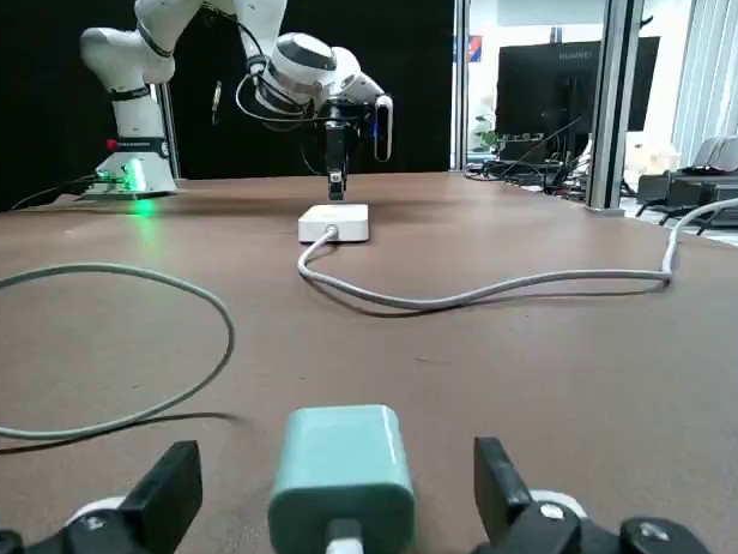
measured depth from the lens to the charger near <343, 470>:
13.7 cm
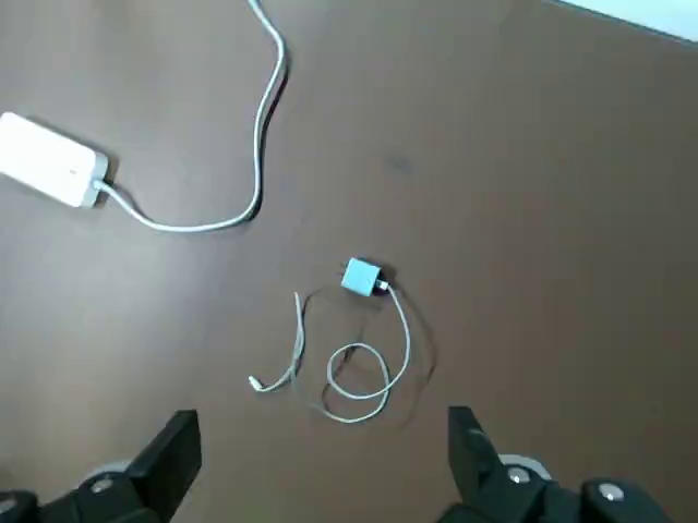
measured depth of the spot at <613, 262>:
53.7 cm
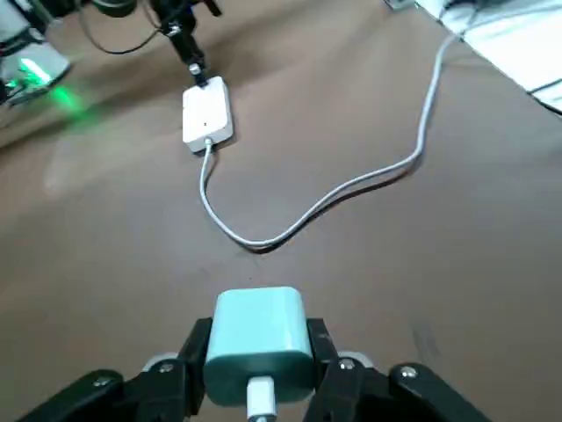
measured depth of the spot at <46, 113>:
97.9 cm
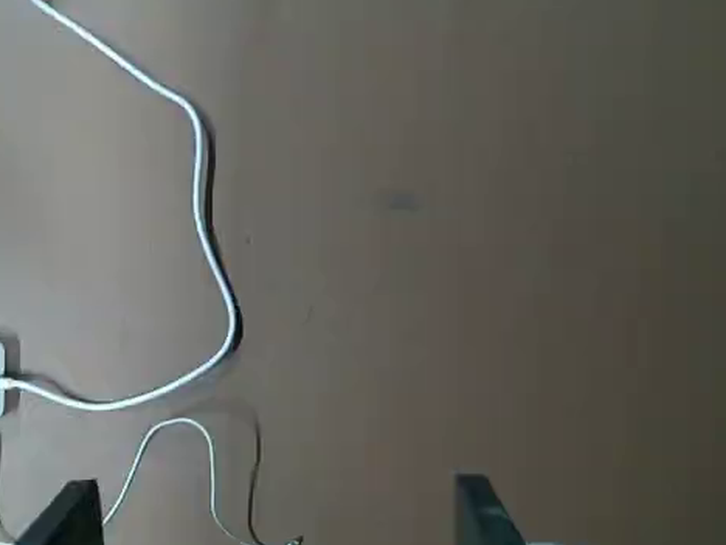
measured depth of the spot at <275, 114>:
61.7 cm
